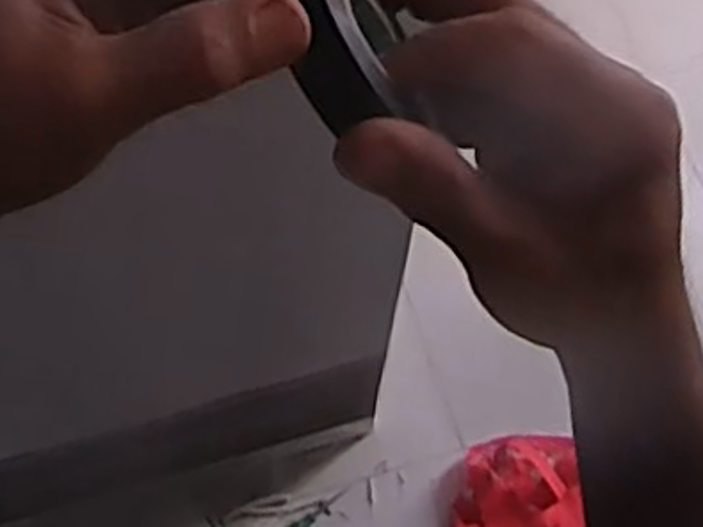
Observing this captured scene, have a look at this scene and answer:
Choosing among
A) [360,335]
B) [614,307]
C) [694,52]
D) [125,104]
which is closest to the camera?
[125,104]

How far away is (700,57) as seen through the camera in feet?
6.266

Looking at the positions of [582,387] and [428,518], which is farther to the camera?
[428,518]

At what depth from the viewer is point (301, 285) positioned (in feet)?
3.764

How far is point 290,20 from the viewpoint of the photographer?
27.3 centimetres

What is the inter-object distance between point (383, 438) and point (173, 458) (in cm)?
31.0

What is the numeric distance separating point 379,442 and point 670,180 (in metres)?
1.300

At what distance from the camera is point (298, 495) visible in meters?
1.553

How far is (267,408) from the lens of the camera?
4.853 feet

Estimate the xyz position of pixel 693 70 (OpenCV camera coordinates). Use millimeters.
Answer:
(591, -335, 1904)

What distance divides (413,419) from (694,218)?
58.2cm

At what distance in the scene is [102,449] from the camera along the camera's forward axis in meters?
1.479

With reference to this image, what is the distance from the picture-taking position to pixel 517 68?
11.88 inches

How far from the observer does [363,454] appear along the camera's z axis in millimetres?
1577

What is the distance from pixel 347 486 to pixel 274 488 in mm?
108

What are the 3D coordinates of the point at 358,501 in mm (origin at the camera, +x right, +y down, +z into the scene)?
(10, 348, 1574)

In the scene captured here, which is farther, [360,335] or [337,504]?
[337,504]

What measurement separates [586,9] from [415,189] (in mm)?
1645

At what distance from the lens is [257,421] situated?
1.519 metres

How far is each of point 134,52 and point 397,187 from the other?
3.10 inches

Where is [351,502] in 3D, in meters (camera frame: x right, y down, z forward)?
(-0.001, 0.350, 1.571)

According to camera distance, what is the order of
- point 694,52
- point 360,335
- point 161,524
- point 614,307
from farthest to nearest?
point 694,52 → point 161,524 → point 360,335 → point 614,307

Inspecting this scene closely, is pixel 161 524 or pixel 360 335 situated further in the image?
pixel 161 524
